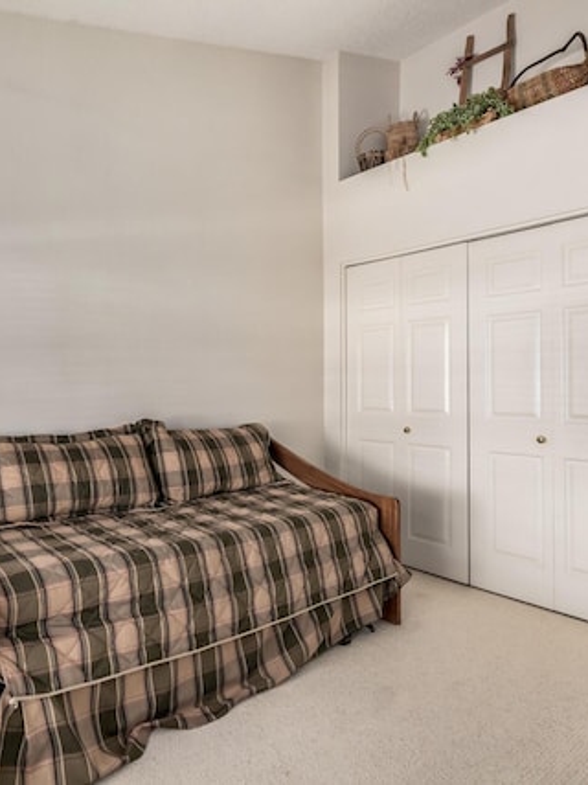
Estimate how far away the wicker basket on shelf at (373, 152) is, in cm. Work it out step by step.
Edge pixels: (369, 127), (369, 169)
Actual size ≈ 25.4 cm
Size in the image = 169 − 127 = 42 px
Focal length ≈ 620 px
Depth = focal length × actual size ÷ size in the image = 620 × 25.4 ÷ 42 = 375.0 cm
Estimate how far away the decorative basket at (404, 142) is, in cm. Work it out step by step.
Edge pixels: (398, 120), (398, 158)
Actual size ≈ 20.9 cm
Size in the image = 158 − 120 = 38 px
Depth = focal length × actual size ÷ size in the image = 620 × 20.9 ÷ 38 = 341.0 cm
